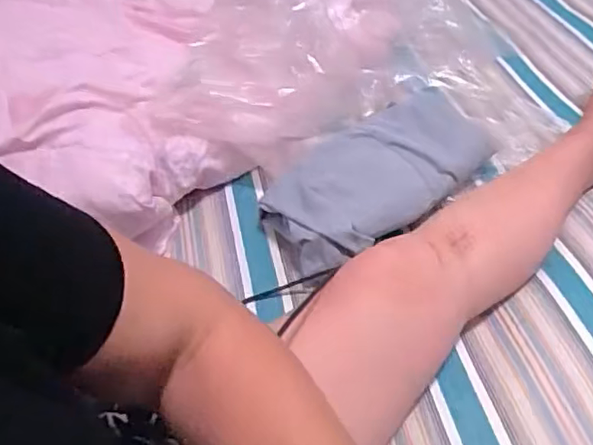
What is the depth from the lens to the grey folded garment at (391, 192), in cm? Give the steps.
Edge pixels: (275, 236), (479, 125)
Physical size across the view ~ 29.9 cm
Size in the image = sqrt((479 - 275)**2 + (236 - 125)**2) = 232 px
Focal length ~ 570 px
Depth = focal length * physical size / size in the image = 570 * 29.9 / 232 = 73.5 cm
